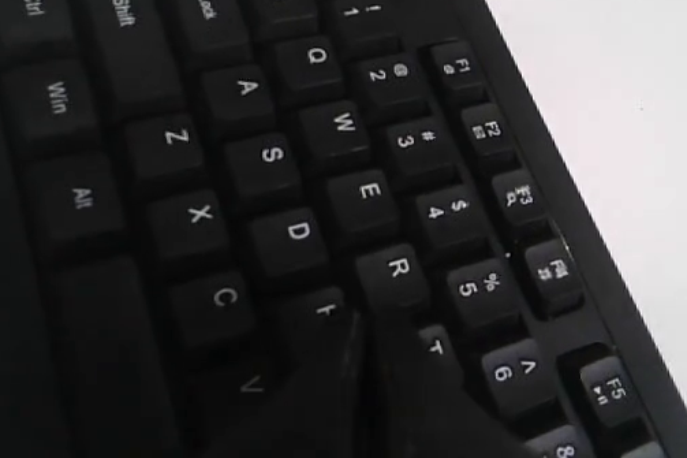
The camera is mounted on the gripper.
Operator: How far in the gripper's pointing direction does the keyboard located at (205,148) lie beyond the fingertips? Answer in cm.
Robot: 4.7
Operator: Quick one: in the hand's frame, is the keyboard up or down from the tool line, and how far? Answer in cm. Use signs: + is up.
Robot: 3.2
Operator: right of the claw: the keyboard? Return a boolean.
Robot: False
